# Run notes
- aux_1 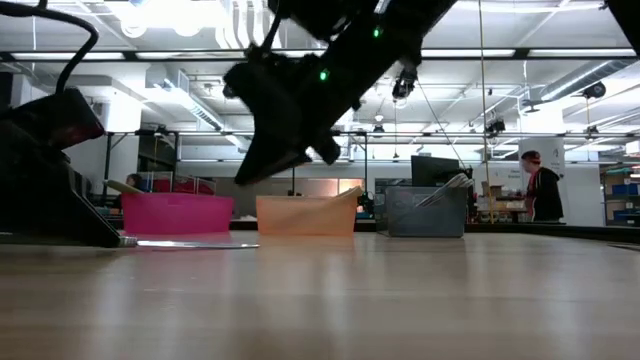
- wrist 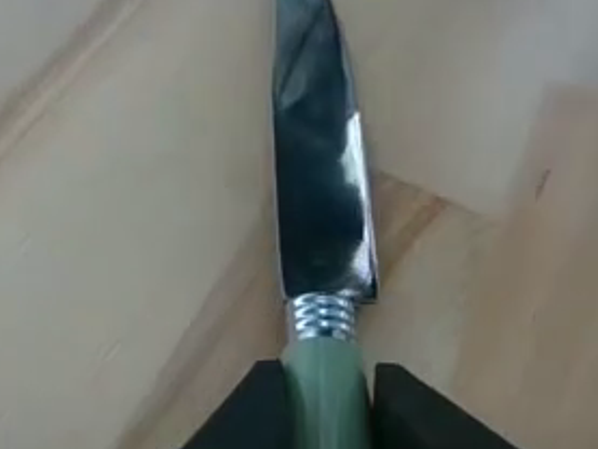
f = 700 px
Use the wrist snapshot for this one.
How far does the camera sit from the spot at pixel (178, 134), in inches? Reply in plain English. The camera depth at the spot at pixel (178, 134) is 5.6 inches.
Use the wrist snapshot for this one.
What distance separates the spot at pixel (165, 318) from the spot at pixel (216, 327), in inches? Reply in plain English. Taking depth into account, the spot at pixel (165, 318) and the spot at pixel (216, 327) are 0.4 inches apart.
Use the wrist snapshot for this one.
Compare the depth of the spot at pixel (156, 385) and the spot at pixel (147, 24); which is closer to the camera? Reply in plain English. Out of the spot at pixel (156, 385) and the spot at pixel (147, 24), closest to the camera is the spot at pixel (156, 385).
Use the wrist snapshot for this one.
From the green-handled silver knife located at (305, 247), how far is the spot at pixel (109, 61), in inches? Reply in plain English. Taking depth into account, the green-handled silver knife located at (305, 247) and the spot at pixel (109, 61) are 2.6 inches apart.
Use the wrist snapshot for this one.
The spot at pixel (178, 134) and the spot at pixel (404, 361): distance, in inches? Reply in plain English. Between the spot at pixel (178, 134) and the spot at pixel (404, 361), the distance is 2.5 inches.
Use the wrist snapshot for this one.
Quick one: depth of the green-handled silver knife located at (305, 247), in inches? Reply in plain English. The camera depth at the green-handled silver knife located at (305, 247) is 4.7 inches.
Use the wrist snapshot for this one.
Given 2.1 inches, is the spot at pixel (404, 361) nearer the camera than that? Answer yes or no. no
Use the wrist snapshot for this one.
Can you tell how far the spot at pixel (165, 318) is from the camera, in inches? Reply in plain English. The photo places the spot at pixel (165, 318) at a depth of 4.6 inches.
